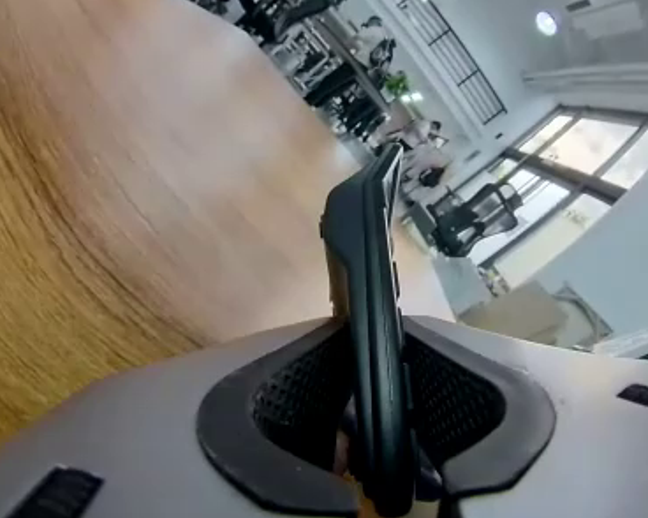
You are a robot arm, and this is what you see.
Query: Depth comparison between the spot at pixel column 257, row 134 and the spot at pixel column 263, row 184: which is farther?
Result: The spot at pixel column 257, row 134, I'd say.
Query: In three-dimensional space, how far apart are the spot at pixel column 203, row 256 and the spot at pixel column 257, row 134, in centimeters?
Result: Looks like 24.4 centimeters.
Query: Based on this photo, what's the distance between the spot at pixel column 263, row 184 and the spot at pixel column 136, row 187, in centimeters?
Result: My estimate is 15.2 centimeters.
Query: Determine whether the spot at pixel column 268, row 187 is located at a distance greater than 47 centimeters from the camera.
Result: No
